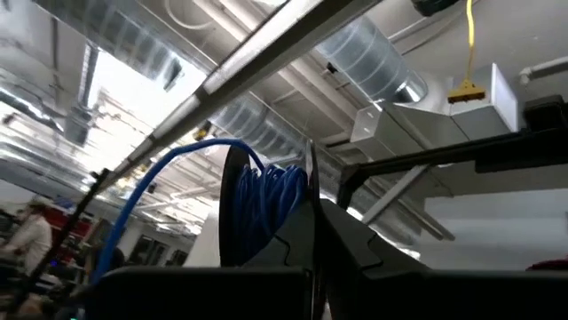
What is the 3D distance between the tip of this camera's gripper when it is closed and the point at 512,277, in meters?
0.077

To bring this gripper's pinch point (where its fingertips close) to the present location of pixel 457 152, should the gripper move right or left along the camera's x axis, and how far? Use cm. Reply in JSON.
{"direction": "right", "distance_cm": 33.1}

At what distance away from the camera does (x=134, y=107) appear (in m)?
3.487

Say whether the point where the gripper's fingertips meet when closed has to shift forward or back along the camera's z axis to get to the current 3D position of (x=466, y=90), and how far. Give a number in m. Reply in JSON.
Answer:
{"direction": "forward", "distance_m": 0.808}

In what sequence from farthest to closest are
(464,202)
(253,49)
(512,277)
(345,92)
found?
(464,202) → (345,92) → (253,49) → (512,277)

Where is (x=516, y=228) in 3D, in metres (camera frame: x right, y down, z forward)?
(2.222, 0.632, 2.740)

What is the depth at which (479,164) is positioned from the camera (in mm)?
546

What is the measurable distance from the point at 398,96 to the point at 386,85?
0.124 metres

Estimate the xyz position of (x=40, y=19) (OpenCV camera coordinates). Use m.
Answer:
(-2.352, -1.371, 2.727)

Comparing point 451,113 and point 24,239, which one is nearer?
point 451,113

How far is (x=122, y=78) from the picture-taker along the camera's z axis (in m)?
3.039

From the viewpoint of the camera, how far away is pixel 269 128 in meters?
2.752

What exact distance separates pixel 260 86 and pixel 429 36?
4.887 feet

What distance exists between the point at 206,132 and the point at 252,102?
1149mm

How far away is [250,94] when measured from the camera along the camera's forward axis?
8.808 feet

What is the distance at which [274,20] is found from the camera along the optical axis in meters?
1.165

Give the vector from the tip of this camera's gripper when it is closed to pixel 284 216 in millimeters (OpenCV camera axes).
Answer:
(-11, 1, -4)

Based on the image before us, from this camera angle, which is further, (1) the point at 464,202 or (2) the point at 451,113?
(1) the point at 464,202

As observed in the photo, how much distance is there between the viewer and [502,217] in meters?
2.872

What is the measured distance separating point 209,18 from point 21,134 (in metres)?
4.511

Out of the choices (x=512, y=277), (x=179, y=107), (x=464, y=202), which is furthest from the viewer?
(x=464, y=202)

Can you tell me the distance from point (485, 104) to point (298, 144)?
1.702 meters

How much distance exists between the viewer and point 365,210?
3454 mm

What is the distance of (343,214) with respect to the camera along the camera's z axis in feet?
0.289

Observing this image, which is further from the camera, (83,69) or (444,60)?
(83,69)

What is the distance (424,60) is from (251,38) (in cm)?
127.7

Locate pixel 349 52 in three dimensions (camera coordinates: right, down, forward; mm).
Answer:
(322, -559, 1453)
